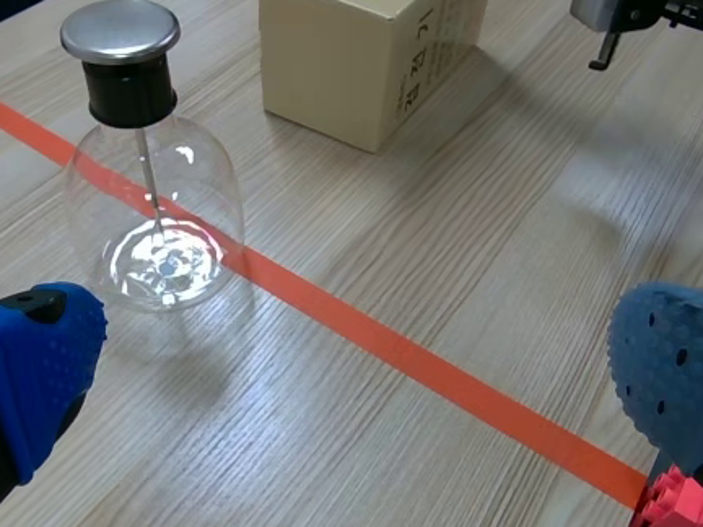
depth from camera for the spot at pixel (288,239)
I need it in cm. Answer: Around 39.5 cm.
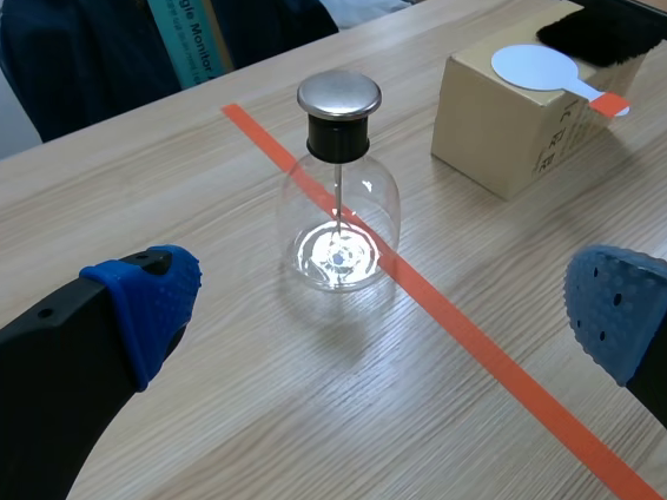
depth from camera for the spot at pixel (615,83)
I need it in cm. Answer: Around 40.9 cm.
